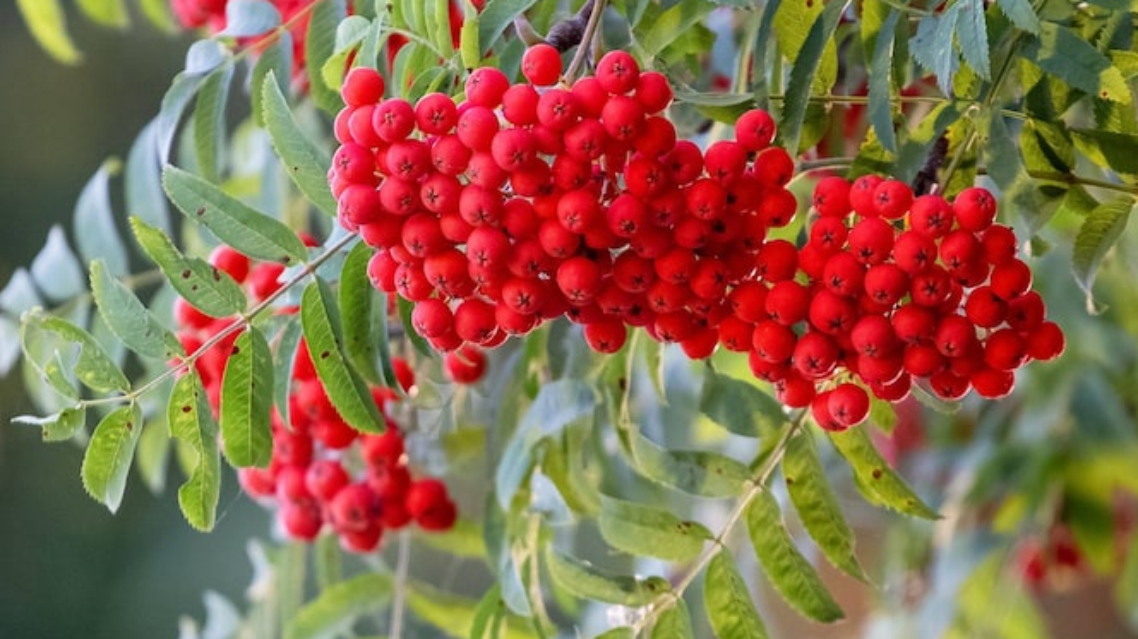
Out of the bunch of rowan berries seen at (556, 206) and the sunlit leaf seen at (739, 621), which is closer in?
(a) the bunch of rowan berries
(b) the sunlit leaf
-> a
In the real world, how long is the bunch of rowan berries seen at (556, 206)?
(a) 205 mm
(b) 99 mm
-> b
